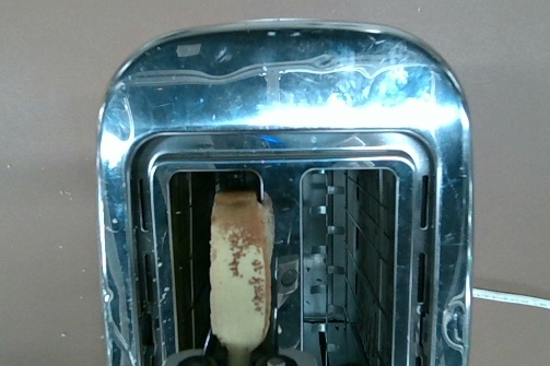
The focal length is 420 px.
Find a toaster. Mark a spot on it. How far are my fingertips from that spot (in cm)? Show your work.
Where the fingertips would meet: at (245, 331), depth ≈ 16.4 cm
Toaster: at (335, 118), depth ≈ 16.0 cm
Forward = object depth - fingertip depth = 16.0 - 16.4 = -0.4 cm
Right of the fingertips ≈ 3.4 cm
Down from the fingertips ≈ -8.2 cm
Distance = √(forward² + right² + down²) = √((-0.4)² + 3.4² + (-8.2)²) = 8.9 cm
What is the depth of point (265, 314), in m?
0.14
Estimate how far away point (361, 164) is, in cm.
16.5
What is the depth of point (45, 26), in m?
0.34
